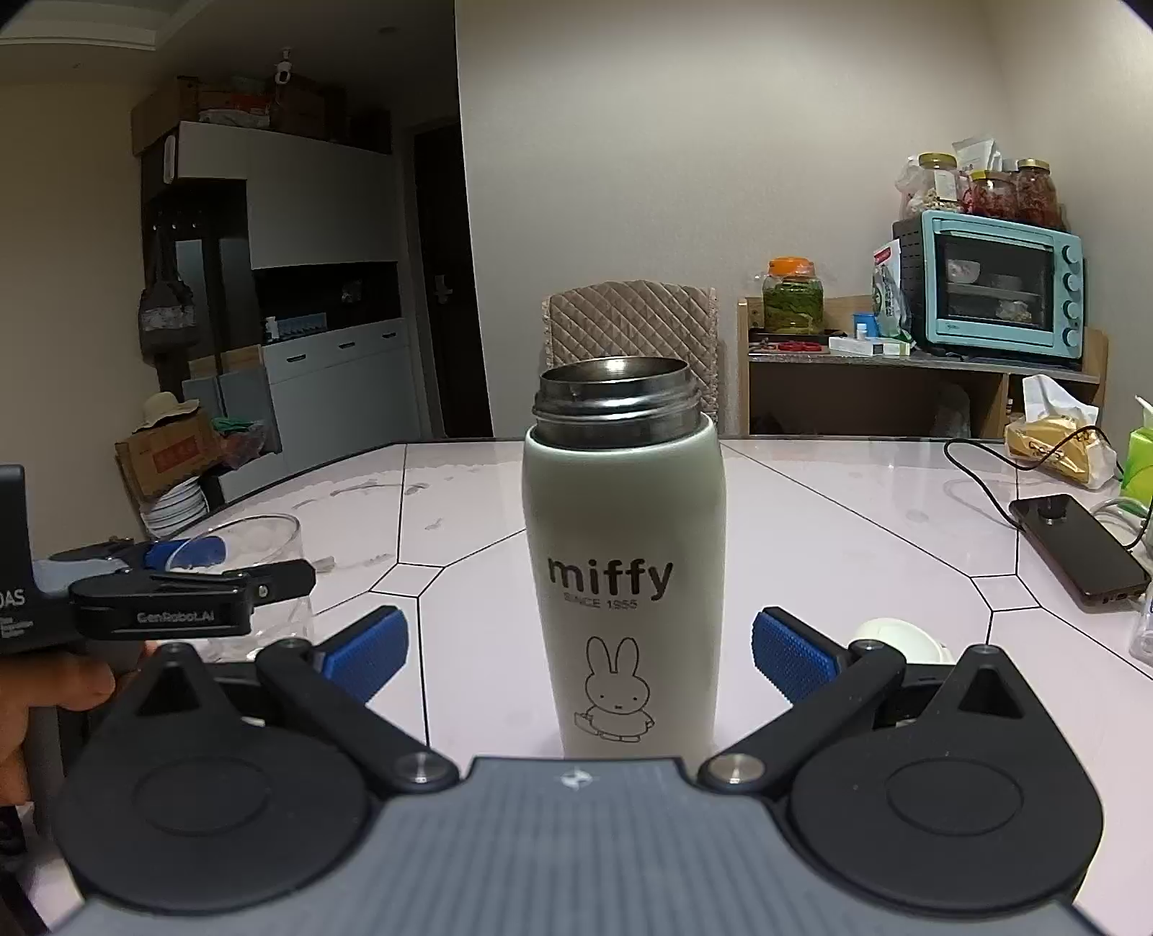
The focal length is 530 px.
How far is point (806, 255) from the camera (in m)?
1.20
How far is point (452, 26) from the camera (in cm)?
184.7
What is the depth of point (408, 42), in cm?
191.1
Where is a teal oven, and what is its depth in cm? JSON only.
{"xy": [982, 284], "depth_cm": 85.9}
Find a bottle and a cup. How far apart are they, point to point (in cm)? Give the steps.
Bottle: at (622, 482), depth ≈ 14.5 cm
Cup: at (254, 541), depth ≈ 28.4 cm
Offset in the image plane ≈ 21.6 cm
Depth offset = 28.4 - 14.5 = 13.9 cm
Total distance = √(offset in the image plane² + depth offset²) = √(21.6² + 13.9²) = 25.7 cm
